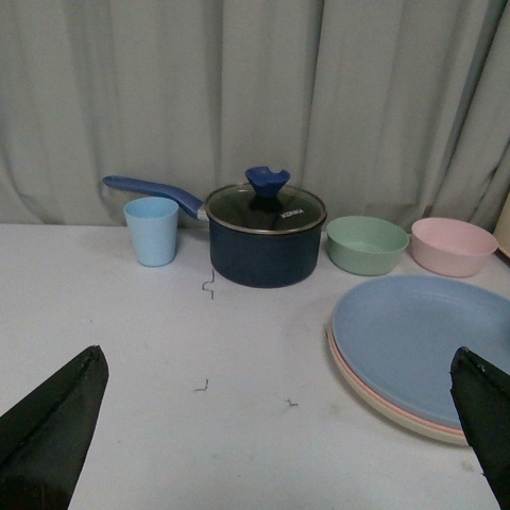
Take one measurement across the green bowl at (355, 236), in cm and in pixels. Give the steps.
Physical span ≈ 11.2 cm
Edge pixels: (327, 245), (406, 245)
Span in pixels = 406 − 327 = 79 px
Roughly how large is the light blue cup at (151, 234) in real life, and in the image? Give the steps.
Physical span ≈ 10.2 cm
Edge pixels: (151, 197), (151, 266)
Span in pixels = 266 − 197 = 69 px
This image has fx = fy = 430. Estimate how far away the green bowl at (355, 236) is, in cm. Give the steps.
Distance from the camera = focal length × physical span / span in pixels = 430 × 11.2 / 79 = 61.0 cm
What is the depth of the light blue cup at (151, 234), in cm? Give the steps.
Distance from the camera = focal length × physical span / span in pixels = 430 × 10.2 / 69 = 63.6 cm
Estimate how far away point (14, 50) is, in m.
0.553
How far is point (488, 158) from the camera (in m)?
0.637
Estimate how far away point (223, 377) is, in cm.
43.6
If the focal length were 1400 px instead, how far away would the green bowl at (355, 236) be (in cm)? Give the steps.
Distance from the camera = focal length × physical span / span in pixels = 1400 × 11.2 / 79 = 198.5 cm
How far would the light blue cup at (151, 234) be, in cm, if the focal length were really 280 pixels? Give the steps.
Distance from the camera = focal length × physical span / span in pixels = 280 × 10.2 / 69 = 41.4 cm
